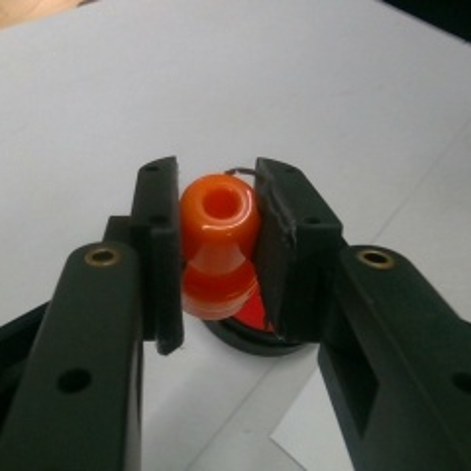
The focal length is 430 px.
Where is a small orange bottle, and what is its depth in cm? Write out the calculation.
Position in the image: (218, 212)
Edge pixels: (220, 175), (220, 318)
Size in pixels = 318 - 175 = 143 px
Actual size ~ 3.7 cm
Depth = focal length * actual size / size in pixels = 430 * 3.7 / 143 = 11.1 cm
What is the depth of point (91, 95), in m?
0.282
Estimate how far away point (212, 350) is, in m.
0.187
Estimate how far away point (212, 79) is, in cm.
31.5
